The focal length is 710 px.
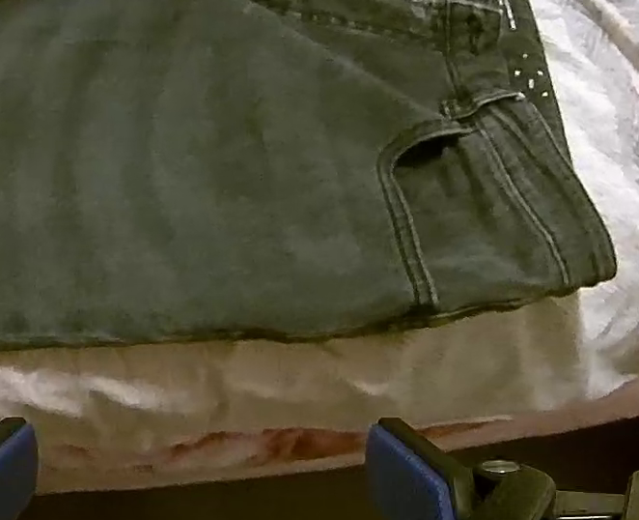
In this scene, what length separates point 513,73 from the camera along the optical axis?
0.437 meters

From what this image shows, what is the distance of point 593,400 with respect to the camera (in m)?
0.493

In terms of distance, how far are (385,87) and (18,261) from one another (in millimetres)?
220

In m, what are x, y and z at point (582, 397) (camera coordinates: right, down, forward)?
(0.188, 0.095, 0.480)

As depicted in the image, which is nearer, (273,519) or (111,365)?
(111,365)

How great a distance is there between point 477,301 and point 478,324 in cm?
5.3

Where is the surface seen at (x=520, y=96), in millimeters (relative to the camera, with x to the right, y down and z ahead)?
(122, -95, 409)

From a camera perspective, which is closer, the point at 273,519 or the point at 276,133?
the point at 276,133

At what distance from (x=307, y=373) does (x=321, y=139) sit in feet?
0.406

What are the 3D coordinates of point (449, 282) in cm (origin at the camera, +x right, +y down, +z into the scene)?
(6.5, 1.1, 35.6)

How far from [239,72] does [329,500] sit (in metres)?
0.687

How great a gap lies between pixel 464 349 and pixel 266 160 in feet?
0.518

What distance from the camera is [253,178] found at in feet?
1.191

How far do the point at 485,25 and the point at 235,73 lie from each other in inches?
6.75

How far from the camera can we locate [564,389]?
18.34 inches

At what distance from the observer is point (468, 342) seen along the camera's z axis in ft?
1.347

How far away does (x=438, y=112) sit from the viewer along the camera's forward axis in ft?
1.325

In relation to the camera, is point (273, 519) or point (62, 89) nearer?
point (62, 89)

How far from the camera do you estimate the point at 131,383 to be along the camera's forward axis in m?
0.351

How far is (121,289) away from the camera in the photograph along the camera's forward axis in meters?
0.331

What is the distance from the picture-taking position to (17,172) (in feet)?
1.093
